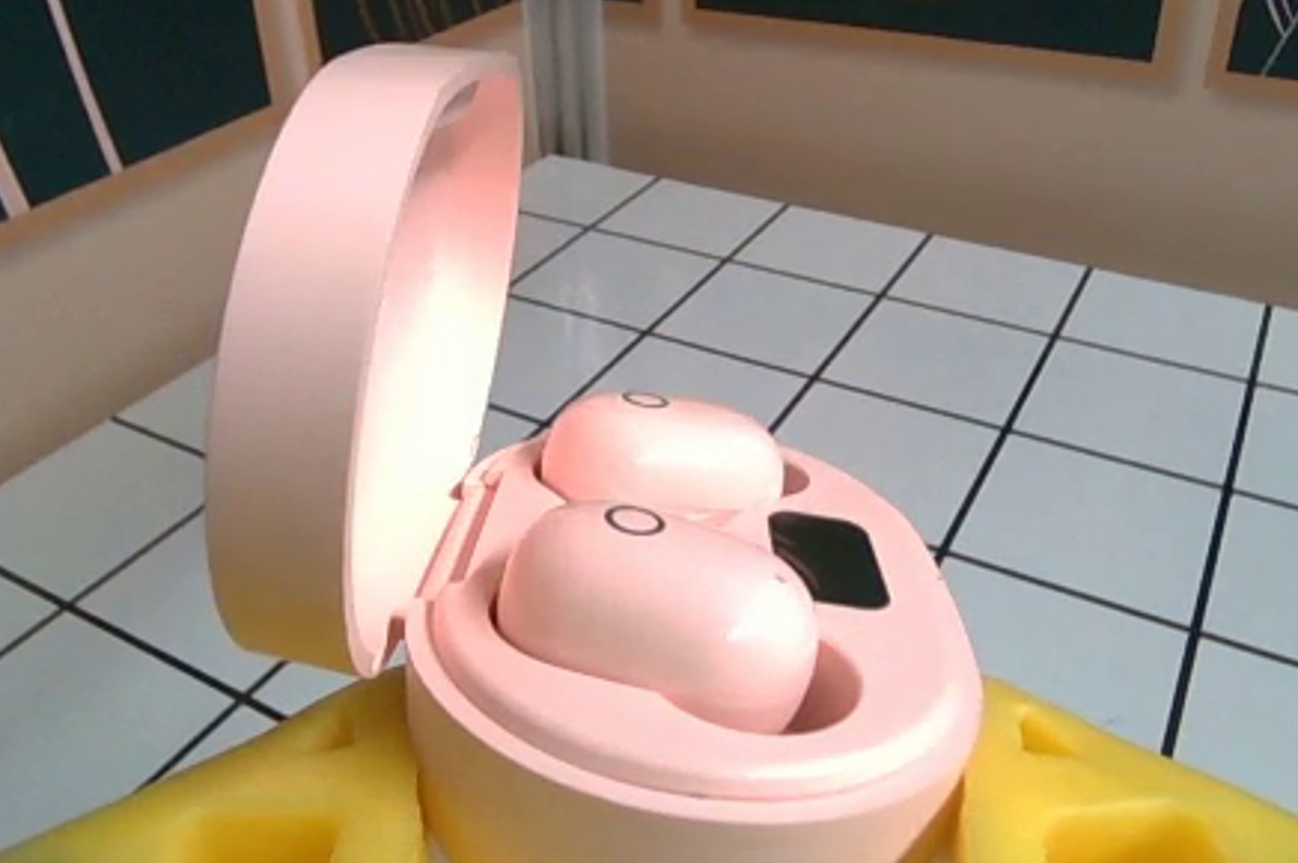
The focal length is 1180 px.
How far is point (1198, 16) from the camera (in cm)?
68.6
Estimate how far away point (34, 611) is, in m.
0.473
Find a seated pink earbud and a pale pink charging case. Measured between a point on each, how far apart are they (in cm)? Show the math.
Seated pink earbud: pixel (623, 593), depth ≈ 7.2 cm
Pale pink charging case: pixel (665, 846), depth ≈ 6.5 cm
Difference across the image ≈ 1.3 cm
Depth difference = 7.2 - 6.5 = 0.7 cm
Straight-line distance = √(difference across the image² + depth difference²) = √(1.3² + 0.7²) = 1.5 cm
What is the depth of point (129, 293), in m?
0.607
